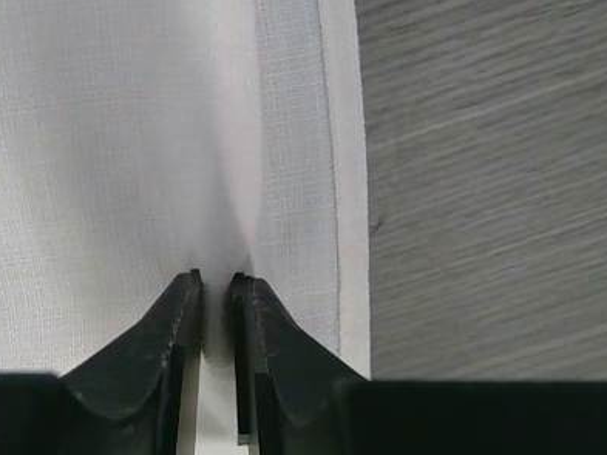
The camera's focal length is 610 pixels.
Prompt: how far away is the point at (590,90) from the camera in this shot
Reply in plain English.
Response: In this image, the depth of the point at (590,90) is roughly 154 millimeters.

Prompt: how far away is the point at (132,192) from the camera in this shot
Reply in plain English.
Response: In this image, the depth of the point at (132,192) is roughly 144 millimeters.

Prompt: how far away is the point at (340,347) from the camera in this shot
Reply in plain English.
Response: In this image, the depth of the point at (340,347) is roughly 164 millimeters.

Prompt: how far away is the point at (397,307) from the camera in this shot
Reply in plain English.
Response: In this image, the depth of the point at (397,307) is roughly 165 millimeters.

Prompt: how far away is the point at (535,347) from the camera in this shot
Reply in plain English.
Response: In this image, the depth of the point at (535,347) is roughly 179 millimeters.

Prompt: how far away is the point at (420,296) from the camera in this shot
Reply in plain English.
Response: In this image, the depth of the point at (420,296) is roughly 166 millimeters.

